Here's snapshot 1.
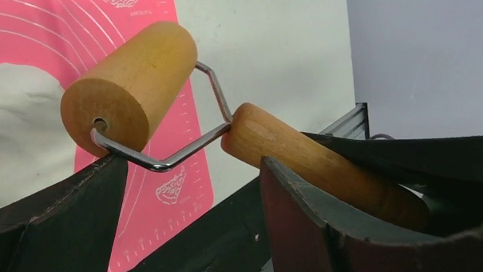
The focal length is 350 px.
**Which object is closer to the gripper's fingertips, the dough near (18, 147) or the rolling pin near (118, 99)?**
rolling pin

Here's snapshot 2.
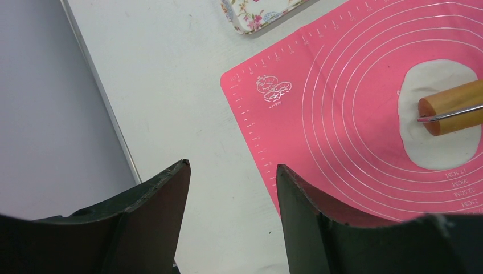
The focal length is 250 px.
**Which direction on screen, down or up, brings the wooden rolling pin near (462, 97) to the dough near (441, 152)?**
down

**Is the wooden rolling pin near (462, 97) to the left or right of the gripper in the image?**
right

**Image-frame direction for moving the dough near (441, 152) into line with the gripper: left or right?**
left

